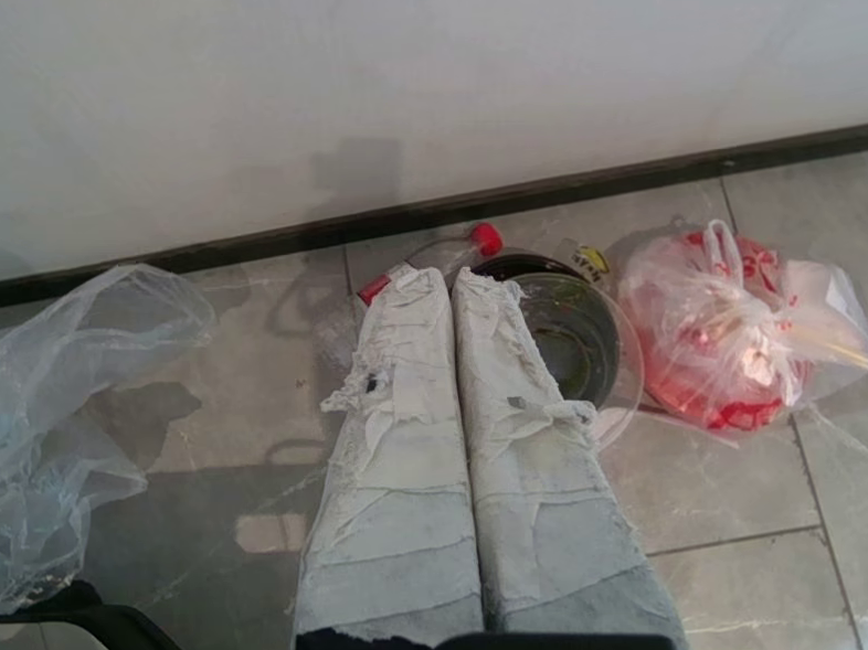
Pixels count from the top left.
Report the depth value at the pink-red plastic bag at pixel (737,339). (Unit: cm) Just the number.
60.9
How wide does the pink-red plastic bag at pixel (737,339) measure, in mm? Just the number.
190
